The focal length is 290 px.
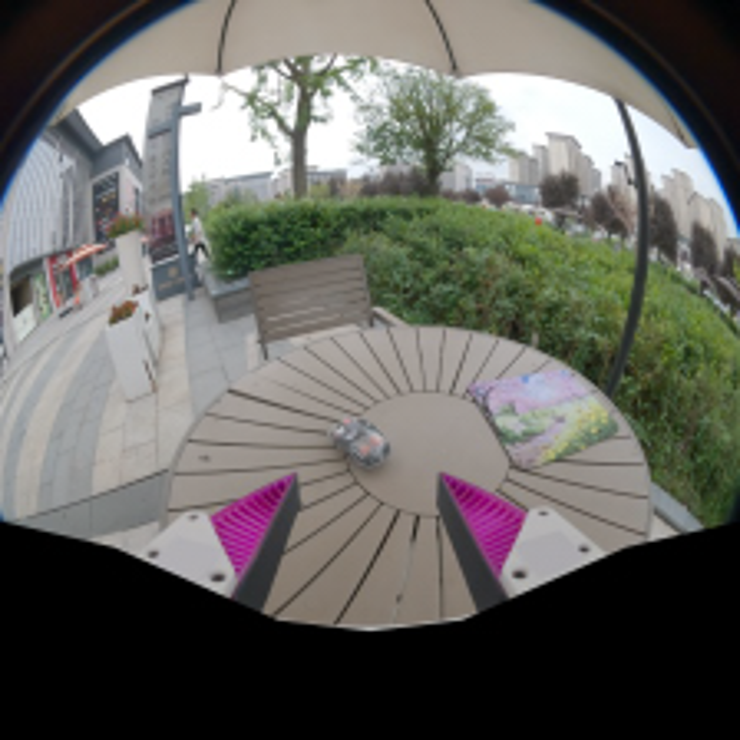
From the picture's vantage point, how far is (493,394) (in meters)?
0.503

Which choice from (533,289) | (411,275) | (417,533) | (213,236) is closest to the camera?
(417,533)

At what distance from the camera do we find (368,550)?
0.910ft

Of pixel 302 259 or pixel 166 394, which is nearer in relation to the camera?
pixel 166 394

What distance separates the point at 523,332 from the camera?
1.779 metres

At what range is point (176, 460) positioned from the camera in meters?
0.374

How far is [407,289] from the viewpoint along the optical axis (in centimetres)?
252.7

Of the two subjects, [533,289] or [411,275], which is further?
[411,275]

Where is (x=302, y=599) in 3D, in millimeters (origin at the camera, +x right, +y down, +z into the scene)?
(-71, 240, 220)

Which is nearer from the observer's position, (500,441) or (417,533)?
(417,533)

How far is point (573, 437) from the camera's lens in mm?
387

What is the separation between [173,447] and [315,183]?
5.042 m

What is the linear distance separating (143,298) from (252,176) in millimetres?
3559

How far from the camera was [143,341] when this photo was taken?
1829 mm

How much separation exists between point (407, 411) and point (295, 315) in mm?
799

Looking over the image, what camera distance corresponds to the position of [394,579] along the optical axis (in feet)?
0.801

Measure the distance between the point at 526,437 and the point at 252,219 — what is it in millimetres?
3460

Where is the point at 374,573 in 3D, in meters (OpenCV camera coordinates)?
(0.005, 0.219, 0.252)

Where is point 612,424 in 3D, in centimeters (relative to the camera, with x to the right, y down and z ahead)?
(46.3, 10.6, 39.3)

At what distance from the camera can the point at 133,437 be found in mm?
1417

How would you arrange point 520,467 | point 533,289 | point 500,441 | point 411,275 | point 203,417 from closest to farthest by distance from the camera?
point 520,467
point 500,441
point 203,417
point 533,289
point 411,275

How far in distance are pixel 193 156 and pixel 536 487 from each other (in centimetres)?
615.5

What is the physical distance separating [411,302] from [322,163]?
3.920 metres
